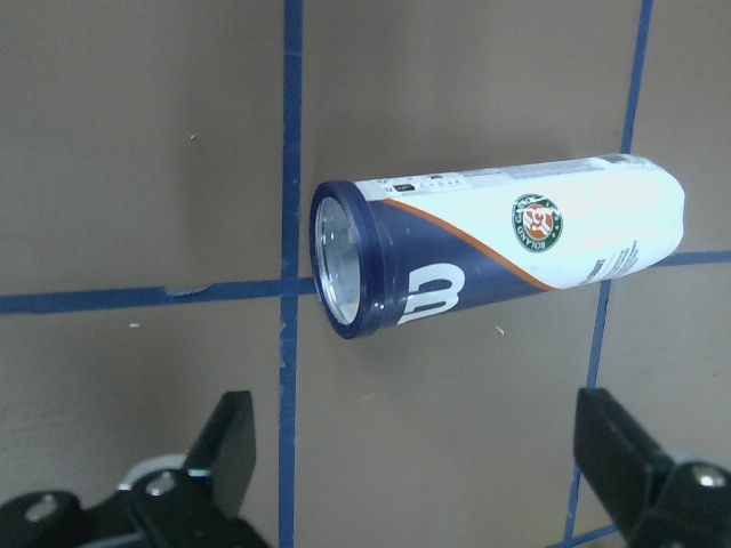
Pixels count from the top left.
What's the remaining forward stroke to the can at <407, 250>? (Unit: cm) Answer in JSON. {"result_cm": 8.3}
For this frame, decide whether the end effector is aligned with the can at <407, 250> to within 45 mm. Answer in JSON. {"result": true}
